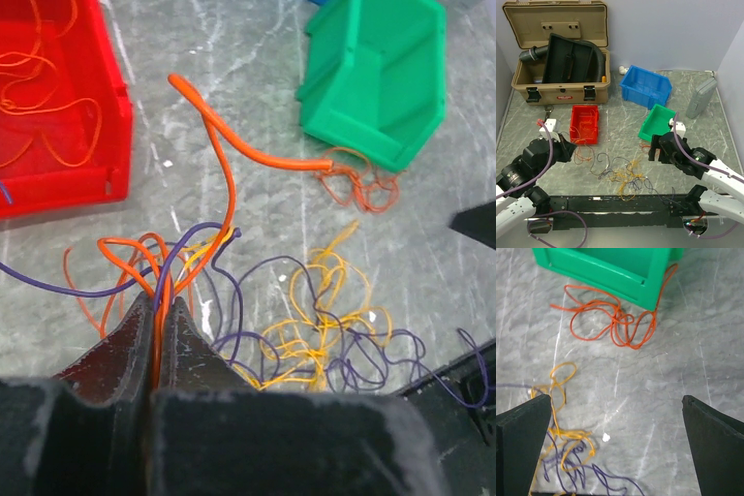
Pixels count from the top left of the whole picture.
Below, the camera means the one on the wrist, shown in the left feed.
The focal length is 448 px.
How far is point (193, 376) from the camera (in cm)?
8.1
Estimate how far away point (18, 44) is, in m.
0.347
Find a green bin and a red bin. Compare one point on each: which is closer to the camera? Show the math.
Green bin: at (367, 98), depth ≈ 50.0 cm
Red bin: at (36, 192), depth ≈ 29.2 cm
Comparison: 29.2 < 50.0
Closer to the camera: red bin
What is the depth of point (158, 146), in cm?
38.2
